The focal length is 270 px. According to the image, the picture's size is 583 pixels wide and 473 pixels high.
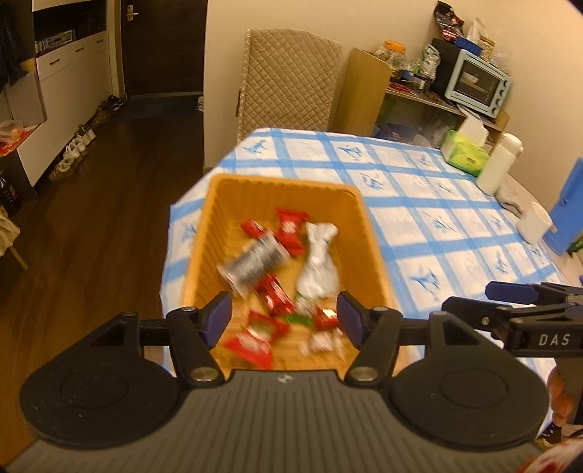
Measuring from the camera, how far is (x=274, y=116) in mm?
1174

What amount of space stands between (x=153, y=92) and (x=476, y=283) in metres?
3.234

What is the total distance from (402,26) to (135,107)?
2.532 m

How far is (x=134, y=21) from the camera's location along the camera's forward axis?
1854 millimetres

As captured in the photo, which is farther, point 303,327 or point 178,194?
point 178,194

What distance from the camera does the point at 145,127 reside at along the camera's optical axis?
203.4 cm

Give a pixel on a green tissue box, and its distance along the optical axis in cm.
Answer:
[465,155], 64.0 cm

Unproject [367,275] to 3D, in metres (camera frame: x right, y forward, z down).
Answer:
(0.098, 0.309, 0.053)

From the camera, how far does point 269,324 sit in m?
0.276

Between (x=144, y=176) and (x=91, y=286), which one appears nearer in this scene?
(x=91, y=286)

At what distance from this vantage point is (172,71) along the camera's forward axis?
7.736ft

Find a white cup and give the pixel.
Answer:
(533, 222)

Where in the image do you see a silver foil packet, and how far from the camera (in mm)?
[319,262], 344 mm

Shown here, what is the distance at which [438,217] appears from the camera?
0.492m

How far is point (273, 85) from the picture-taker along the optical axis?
1073mm

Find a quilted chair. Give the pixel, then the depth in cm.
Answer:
(287, 79), 106.8 cm

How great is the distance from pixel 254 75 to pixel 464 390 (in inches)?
47.80

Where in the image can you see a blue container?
[568, 211]

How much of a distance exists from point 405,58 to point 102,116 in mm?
2501

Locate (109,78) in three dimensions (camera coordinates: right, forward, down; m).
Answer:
(-1.853, 2.085, -1.598)

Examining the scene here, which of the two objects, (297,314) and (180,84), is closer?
(297,314)

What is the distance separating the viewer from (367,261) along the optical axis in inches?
12.51

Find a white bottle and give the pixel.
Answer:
[497, 164]
